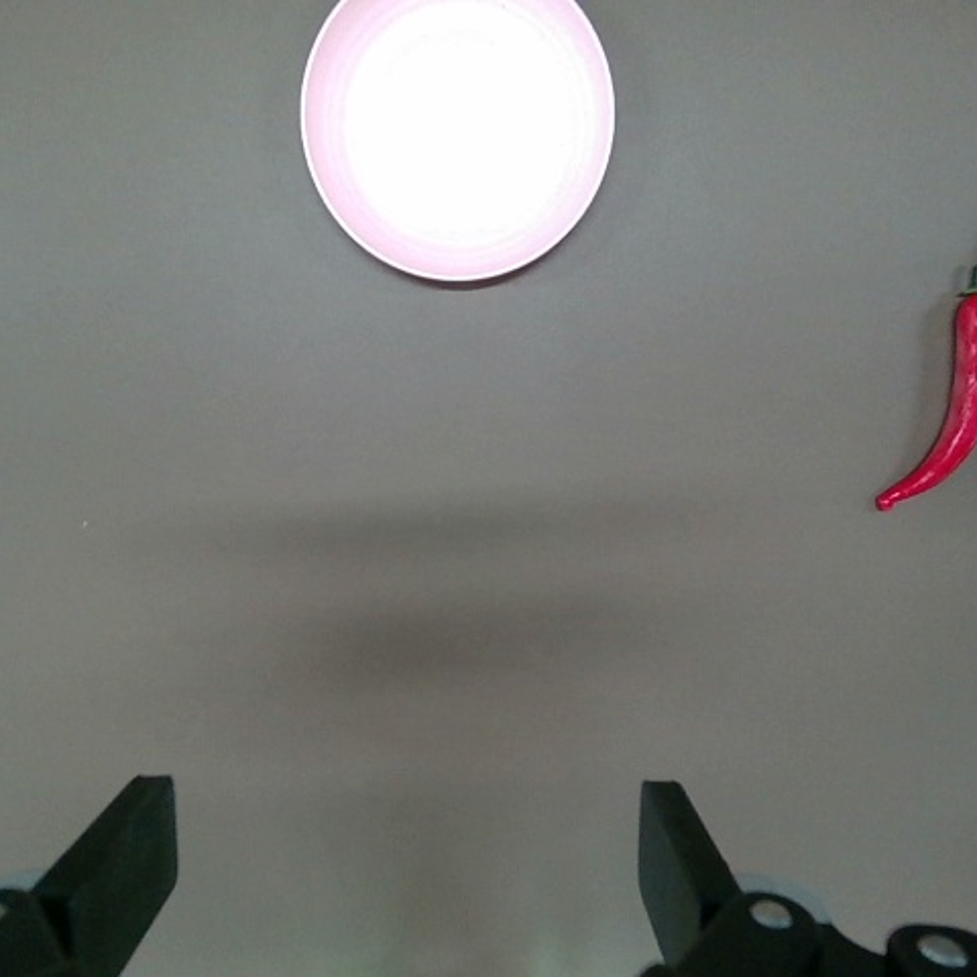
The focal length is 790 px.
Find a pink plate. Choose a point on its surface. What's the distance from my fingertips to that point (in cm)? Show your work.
Where the fingertips would meet: pixel (410, 795), depth ≈ 16.4 cm
Pink plate: pixel (456, 117), depth ≈ 50.5 cm
Forward = object depth - fingertip depth = 50.5 - 16.4 = 34.1 cm
Right of the fingertips ≈ 0.8 cm
Down from the fingertips ≈ -30.7 cm
Distance = √(forward² + right² + down²) = √(34.1² + 0.8² + (-30.7)²) = 45.9 cm
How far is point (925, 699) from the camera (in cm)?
59.5
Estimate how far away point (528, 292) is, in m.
0.535
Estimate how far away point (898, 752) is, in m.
0.603
